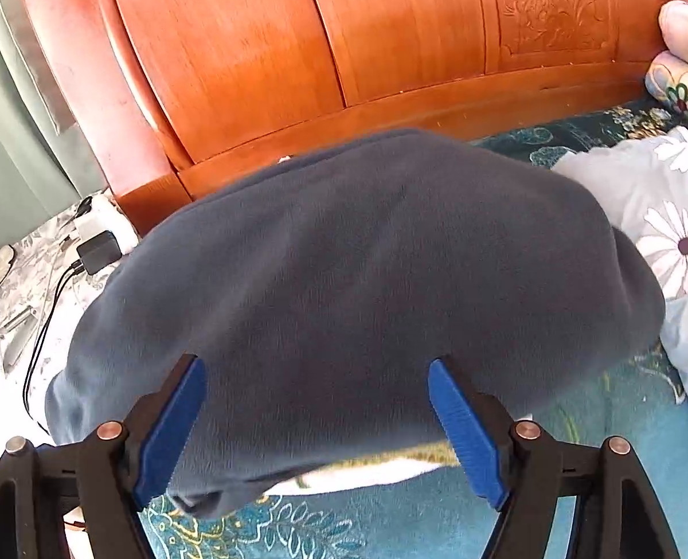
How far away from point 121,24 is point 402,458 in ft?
2.033

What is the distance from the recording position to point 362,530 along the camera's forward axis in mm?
249

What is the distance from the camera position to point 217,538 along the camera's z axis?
259 millimetres

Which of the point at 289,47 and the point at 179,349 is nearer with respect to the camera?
the point at 179,349

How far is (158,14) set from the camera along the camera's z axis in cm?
33.3

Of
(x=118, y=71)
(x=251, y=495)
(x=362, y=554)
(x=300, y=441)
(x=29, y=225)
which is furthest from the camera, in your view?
(x=29, y=225)

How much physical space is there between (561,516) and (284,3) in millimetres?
661

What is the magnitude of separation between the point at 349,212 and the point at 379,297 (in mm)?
54

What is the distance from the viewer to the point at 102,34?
1.068 ft

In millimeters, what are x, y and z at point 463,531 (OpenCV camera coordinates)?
(105, 212, 229)

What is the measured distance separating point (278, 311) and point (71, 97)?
54.7 cm

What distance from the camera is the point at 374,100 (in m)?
0.507

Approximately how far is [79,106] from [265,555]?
0.657 meters

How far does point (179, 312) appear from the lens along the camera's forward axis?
180 mm

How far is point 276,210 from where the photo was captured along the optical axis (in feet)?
0.665

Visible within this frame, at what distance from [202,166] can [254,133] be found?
103 mm

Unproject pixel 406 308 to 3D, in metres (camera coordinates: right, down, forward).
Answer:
(0.029, 0.014, 0.164)

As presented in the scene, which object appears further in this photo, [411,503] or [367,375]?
[411,503]

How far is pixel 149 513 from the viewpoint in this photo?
11.05 inches

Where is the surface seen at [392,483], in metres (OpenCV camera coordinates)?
(0.046, 0.180, 0.273)

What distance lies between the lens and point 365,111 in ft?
1.695

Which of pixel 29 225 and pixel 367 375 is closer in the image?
pixel 367 375

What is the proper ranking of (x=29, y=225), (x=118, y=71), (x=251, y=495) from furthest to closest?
(x=29, y=225), (x=118, y=71), (x=251, y=495)
